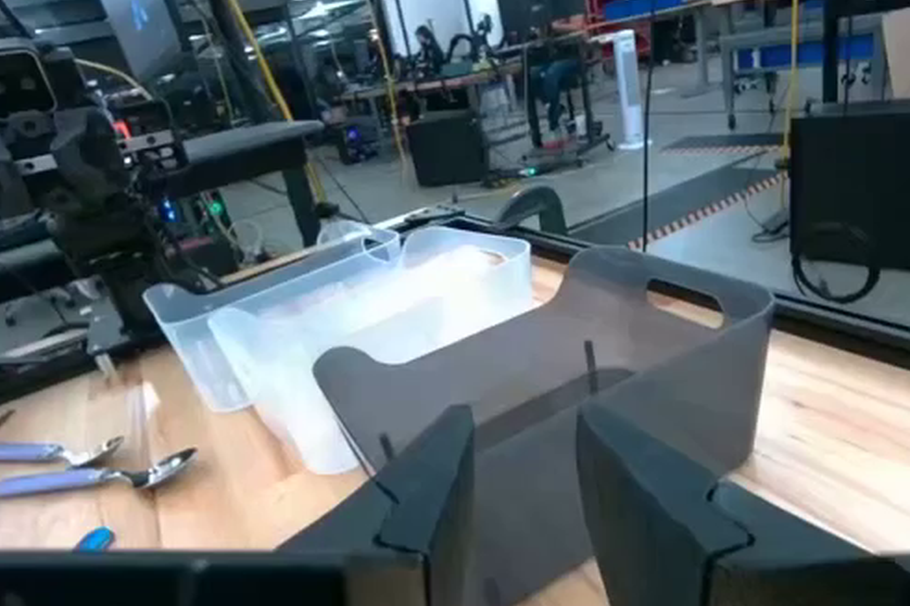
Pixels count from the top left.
How much space is there between your fingertips and the pale blue handle @ [69, 479]? Measure in cm.
41.2 cm
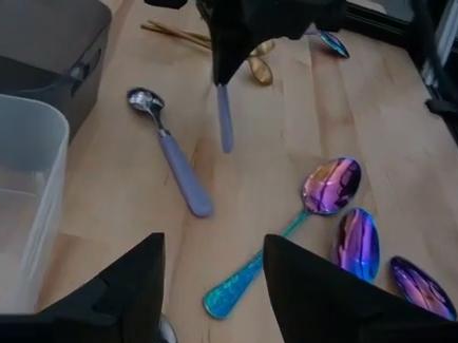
How much space is there between your fingertips and the purple-blue iridescent spoon @ [356, 249]? Measure in cm.
20.1 cm
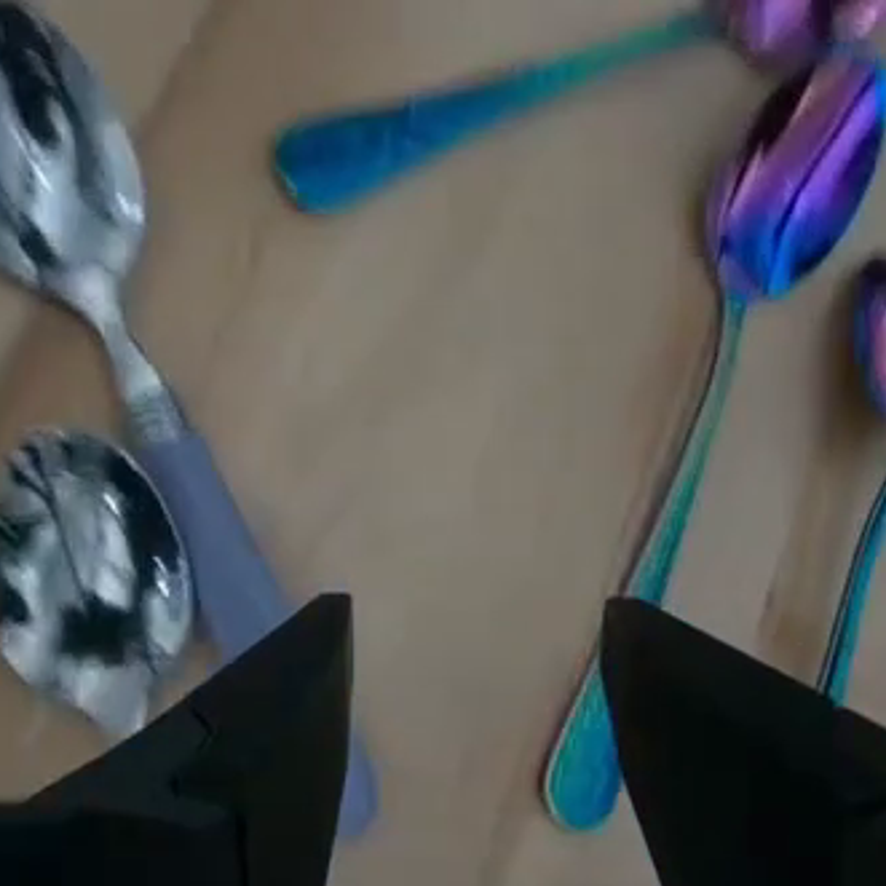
How much space is there between your fingertips and the rainbow spoon @ [788, 196]? Measure in cm.
16.3 cm
